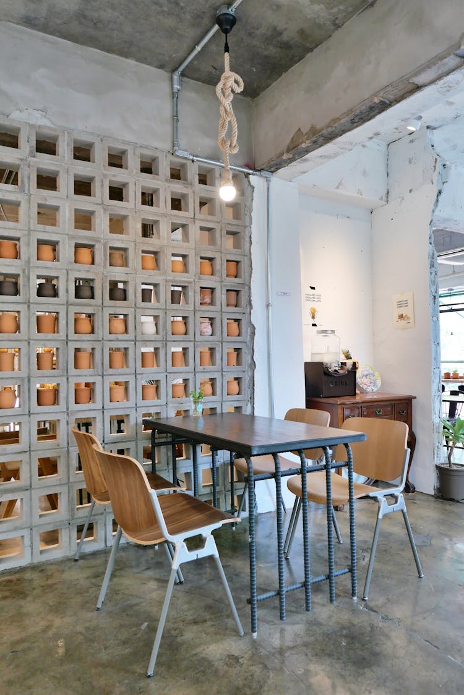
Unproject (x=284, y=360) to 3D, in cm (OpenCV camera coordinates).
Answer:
(45, 11, 399)

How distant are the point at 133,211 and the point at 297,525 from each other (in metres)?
2.55

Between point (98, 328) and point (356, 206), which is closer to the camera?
point (98, 328)

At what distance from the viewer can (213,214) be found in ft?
12.3

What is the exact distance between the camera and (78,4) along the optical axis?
9.31 ft

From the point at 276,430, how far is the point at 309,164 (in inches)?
90.0

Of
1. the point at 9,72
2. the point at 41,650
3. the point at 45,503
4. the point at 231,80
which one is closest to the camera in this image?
the point at 41,650

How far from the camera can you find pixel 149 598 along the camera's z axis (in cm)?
241

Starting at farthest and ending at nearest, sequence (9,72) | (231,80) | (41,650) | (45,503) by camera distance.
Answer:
1. (45,503)
2. (9,72)
3. (231,80)
4. (41,650)

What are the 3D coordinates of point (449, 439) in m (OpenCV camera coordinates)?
(1.99, 0.84, 4.30)

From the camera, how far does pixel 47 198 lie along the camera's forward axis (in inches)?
120

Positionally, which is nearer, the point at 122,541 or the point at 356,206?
the point at 122,541

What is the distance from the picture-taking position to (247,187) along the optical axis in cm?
388

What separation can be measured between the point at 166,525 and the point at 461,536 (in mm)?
2226

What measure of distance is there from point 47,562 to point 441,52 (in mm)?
3657

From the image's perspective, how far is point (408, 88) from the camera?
2.72 m

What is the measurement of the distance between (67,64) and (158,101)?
0.65 m

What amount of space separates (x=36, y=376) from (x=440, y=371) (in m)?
3.59

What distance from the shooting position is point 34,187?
2.99m

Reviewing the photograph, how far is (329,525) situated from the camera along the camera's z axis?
2322mm

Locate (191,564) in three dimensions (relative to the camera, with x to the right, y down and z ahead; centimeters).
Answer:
(-25, 132, 285)

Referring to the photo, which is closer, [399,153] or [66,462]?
[66,462]

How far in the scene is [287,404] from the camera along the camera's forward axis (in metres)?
3.99
